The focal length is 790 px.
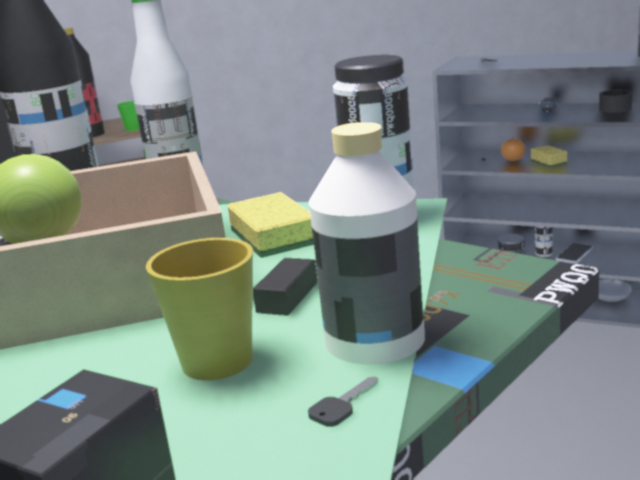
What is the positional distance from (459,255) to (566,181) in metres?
2.045

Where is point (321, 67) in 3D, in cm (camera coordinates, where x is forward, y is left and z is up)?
(303.2, -0.6, 66.0)

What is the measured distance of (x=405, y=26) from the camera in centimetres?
309.7

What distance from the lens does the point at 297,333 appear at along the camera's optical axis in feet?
1.827

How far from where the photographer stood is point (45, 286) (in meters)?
0.573

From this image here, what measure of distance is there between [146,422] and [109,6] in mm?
2606

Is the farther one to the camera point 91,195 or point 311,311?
point 91,195

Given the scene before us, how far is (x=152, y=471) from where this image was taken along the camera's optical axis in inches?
13.75

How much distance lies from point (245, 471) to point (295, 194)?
2.758 m

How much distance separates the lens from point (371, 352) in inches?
19.83

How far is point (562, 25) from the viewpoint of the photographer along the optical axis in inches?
131.21

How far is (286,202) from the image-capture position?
74.7 cm

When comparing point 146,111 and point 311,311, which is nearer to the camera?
point 311,311

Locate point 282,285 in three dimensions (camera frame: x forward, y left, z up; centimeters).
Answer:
(58.3, 2.8, -3.3)

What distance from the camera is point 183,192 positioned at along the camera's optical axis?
0.770 meters

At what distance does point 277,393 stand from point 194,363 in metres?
0.059
